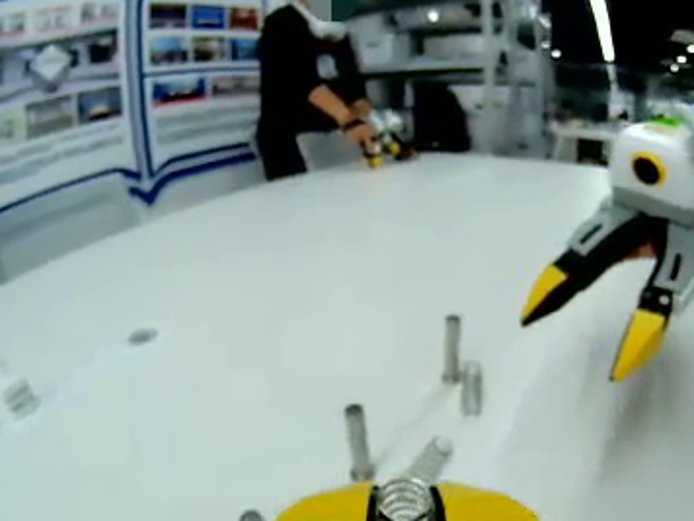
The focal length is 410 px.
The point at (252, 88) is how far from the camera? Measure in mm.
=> About 2505 millimetres.
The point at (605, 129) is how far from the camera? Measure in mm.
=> About 4556 millimetres.
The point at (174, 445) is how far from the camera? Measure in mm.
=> About 275 millimetres.
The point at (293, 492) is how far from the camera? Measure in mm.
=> About 231 millimetres.
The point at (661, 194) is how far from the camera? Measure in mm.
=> About 221 millimetres.
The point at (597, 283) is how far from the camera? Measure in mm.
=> About 462 millimetres.
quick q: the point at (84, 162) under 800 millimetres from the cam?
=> No.
